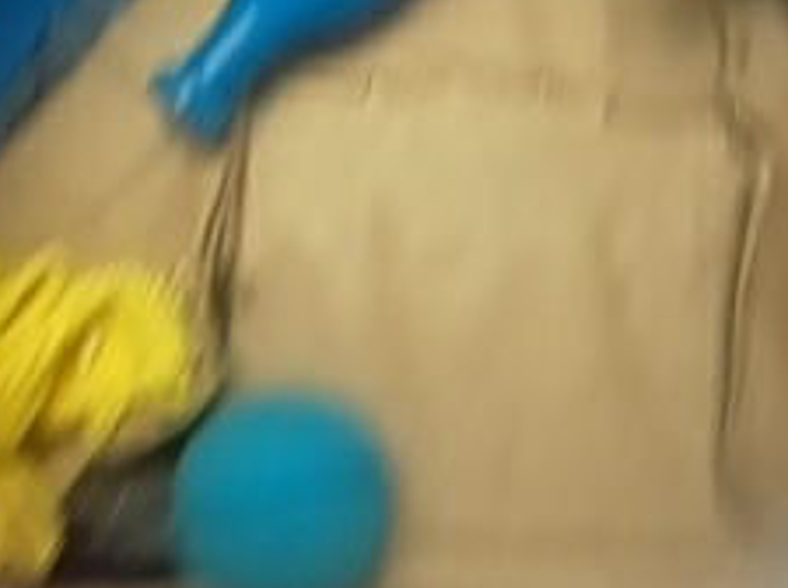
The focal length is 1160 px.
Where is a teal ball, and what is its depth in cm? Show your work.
Pixel: (285, 474)
Opposite edges: (173, 509), (394, 509)
Apparent size = 394 - 173 = 221 px
True size ≈ 3.9 cm
Distance from the camera = focal length * true size / apparent size = 1160 * 3.9 / 221 = 20.5 cm
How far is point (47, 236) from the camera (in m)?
0.235
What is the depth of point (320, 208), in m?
0.239
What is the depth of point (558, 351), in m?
0.235
